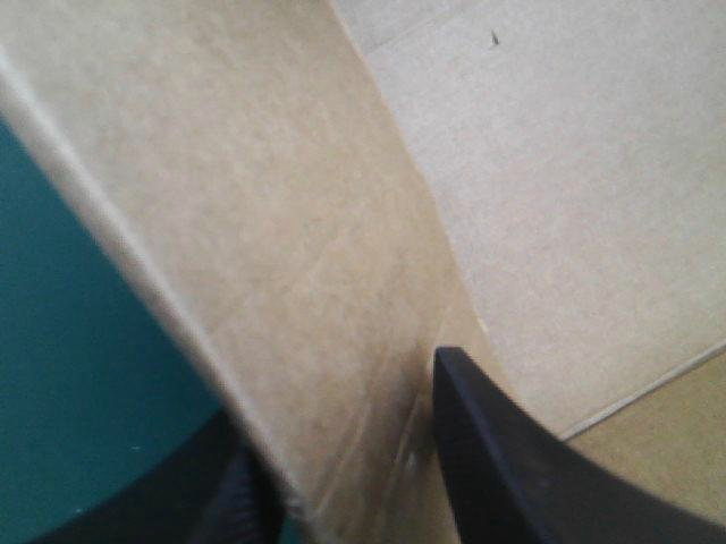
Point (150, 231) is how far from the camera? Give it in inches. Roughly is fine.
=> Approximately 3 inches
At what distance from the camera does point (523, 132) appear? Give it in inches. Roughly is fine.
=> Approximately 7 inches
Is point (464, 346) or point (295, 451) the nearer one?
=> Point (295, 451)
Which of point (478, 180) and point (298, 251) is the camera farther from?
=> Point (478, 180)
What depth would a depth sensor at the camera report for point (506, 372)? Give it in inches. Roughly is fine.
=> Approximately 7 inches
